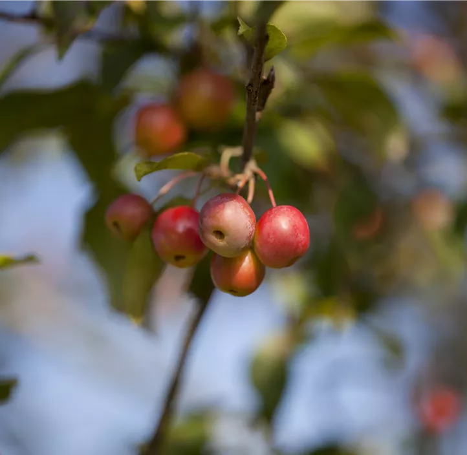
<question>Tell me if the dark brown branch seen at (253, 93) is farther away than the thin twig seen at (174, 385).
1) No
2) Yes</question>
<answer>1</answer>
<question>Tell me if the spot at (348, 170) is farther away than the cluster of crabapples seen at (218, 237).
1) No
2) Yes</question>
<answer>2</answer>
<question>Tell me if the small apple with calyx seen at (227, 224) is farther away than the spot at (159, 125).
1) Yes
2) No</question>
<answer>2</answer>
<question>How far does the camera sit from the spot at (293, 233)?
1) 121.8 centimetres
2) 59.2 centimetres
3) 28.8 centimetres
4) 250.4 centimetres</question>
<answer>3</answer>
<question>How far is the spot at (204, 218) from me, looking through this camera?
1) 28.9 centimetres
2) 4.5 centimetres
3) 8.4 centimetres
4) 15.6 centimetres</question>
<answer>1</answer>
